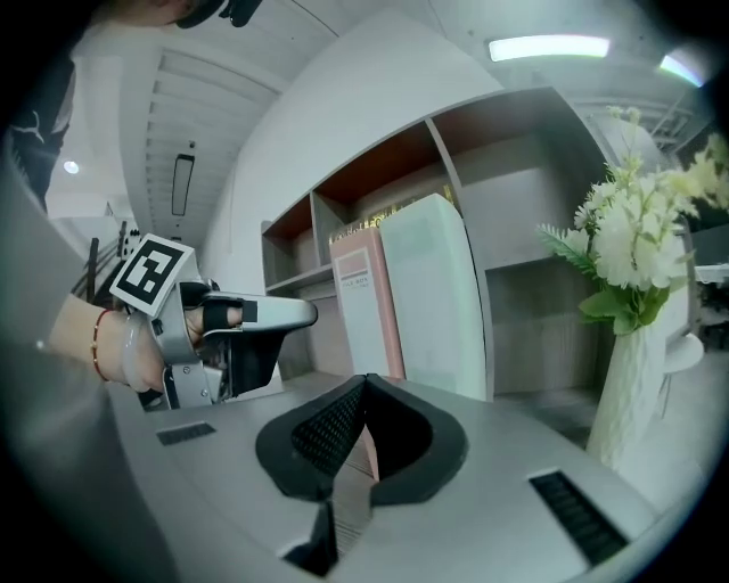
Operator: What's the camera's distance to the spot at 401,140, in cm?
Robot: The spot at 401,140 has a depth from the camera of 26.6 cm.
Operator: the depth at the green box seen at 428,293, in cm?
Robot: The camera is separated from the green box seen at 428,293 by 12.1 cm.
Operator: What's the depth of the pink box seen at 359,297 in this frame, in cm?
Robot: The range from the camera to the pink box seen at 359,297 is 16.2 cm.
